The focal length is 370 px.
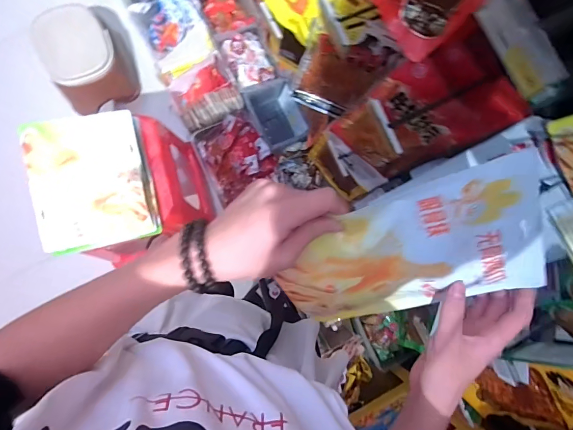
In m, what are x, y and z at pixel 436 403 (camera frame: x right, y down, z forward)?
(0.143, 0.180, 0.344)

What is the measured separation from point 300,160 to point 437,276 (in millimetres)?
972

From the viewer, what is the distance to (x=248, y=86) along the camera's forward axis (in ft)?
4.007

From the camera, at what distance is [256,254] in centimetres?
28.9

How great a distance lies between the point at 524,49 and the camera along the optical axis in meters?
0.272

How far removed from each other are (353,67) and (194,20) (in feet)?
2.519

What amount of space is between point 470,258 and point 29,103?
2536 millimetres

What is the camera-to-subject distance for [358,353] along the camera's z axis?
1186 millimetres

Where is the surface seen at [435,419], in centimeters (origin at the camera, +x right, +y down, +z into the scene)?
(14.2, 19.6, 34.5)

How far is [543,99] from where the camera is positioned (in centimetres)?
27.9

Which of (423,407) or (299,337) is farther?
(299,337)

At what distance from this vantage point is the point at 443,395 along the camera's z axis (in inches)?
13.36

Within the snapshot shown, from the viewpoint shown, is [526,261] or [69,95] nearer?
[526,261]

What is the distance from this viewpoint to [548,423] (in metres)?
0.631

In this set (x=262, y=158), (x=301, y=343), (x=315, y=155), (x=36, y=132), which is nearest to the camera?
(x=301, y=343)

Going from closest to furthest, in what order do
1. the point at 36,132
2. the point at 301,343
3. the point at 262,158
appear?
the point at 301,343
the point at 36,132
the point at 262,158

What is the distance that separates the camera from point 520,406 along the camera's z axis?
0.675 meters

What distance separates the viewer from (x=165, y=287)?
0.988 ft

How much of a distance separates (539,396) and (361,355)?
0.653 m

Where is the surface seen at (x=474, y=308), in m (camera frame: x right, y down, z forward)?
(0.208, 0.103, 0.402)

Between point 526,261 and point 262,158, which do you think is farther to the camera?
point 262,158

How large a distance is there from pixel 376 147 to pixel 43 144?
0.726 meters

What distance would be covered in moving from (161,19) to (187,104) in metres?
0.277
